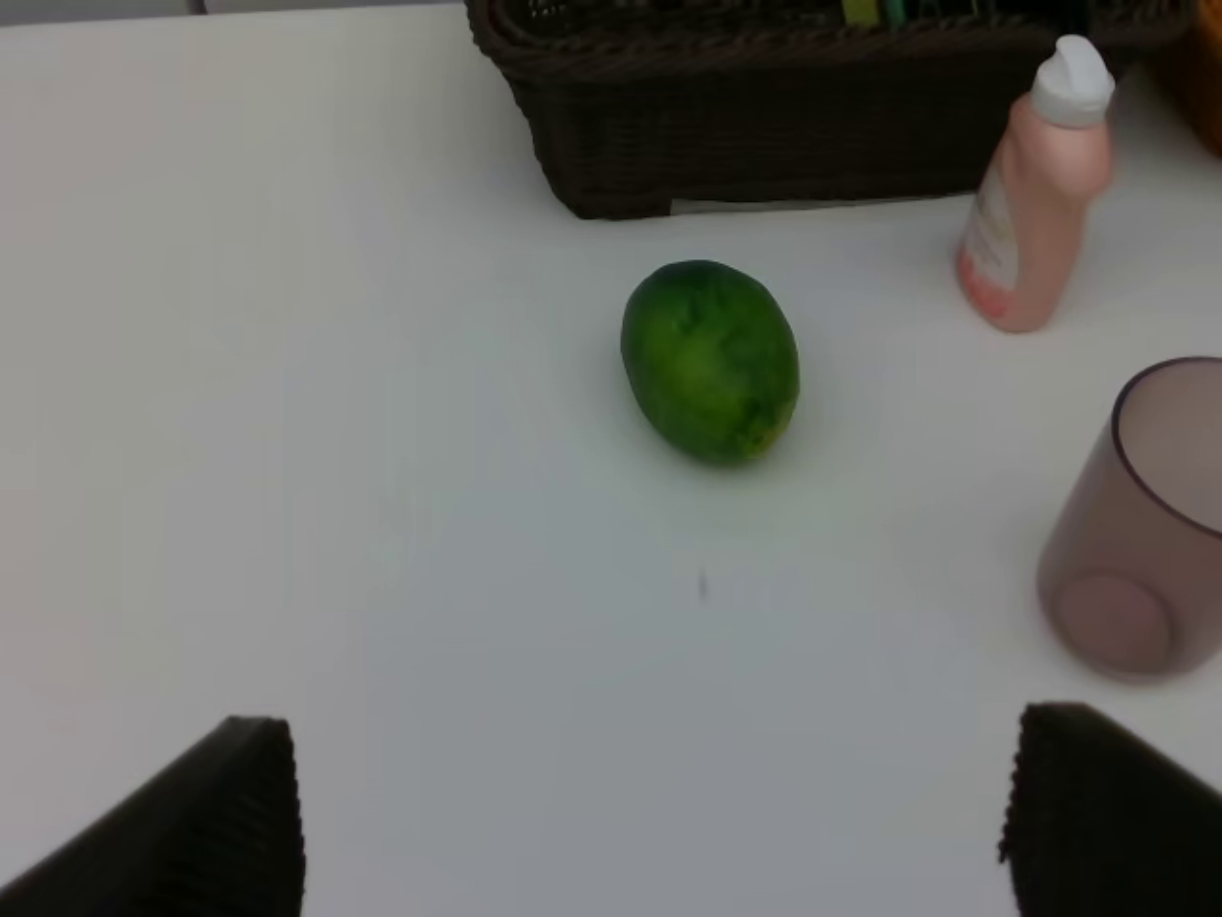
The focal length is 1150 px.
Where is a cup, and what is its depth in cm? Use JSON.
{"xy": [1142, 528], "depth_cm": 33.6}
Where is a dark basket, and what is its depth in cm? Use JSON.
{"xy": [764, 136], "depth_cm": 49.5}
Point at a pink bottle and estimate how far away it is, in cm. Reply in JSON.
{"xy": [1032, 193], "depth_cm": 44.0}
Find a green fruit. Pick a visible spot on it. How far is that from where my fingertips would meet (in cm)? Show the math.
Where the fingertips would meet: pixel (652, 747), depth ≈ 12.4 cm
Green fruit: pixel (711, 360), depth ≈ 42.1 cm
Forward = object depth - fingertip depth = 42.1 - 12.4 = 29.7 cm
Right of the fingertips ≈ 2.9 cm
Down from the fingertips ≈ -6.8 cm
Distance = √(forward² + right² + down²) = √(29.7² + 2.9² + (-6.8)²) = 30.6 cm
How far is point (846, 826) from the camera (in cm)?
36.9
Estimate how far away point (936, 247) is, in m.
0.526
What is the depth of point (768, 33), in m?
0.451
